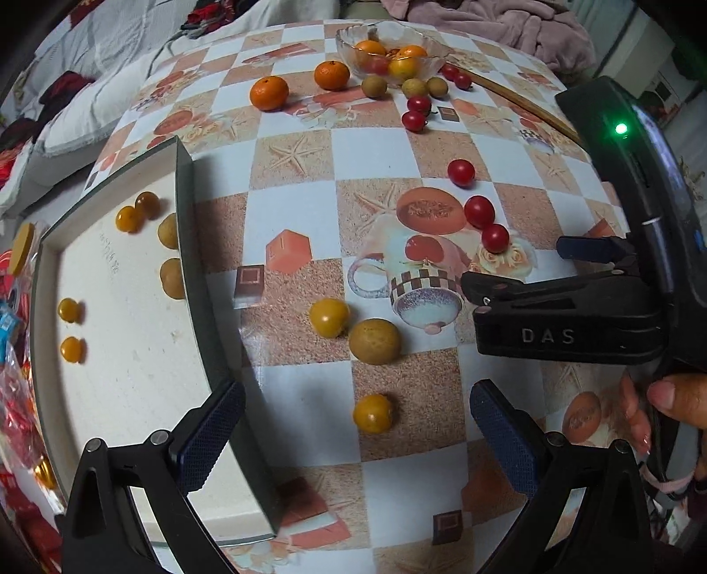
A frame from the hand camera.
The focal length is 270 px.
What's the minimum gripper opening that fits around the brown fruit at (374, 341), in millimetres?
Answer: The breadth of the brown fruit at (374, 341) is about 28 mm.
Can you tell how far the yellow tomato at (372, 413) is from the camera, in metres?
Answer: Relative to the camera, the yellow tomato at (372, 413) sits at a depth of 0.136 m.
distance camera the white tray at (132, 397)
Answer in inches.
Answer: The white tray at (132, 397) is at a depth of 5.4 in.
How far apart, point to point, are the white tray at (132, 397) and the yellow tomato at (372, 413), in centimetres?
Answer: The actual distance between the white tray at (132, 397) and the yellow tomato at (372, 413) is close to 16.8 cm.
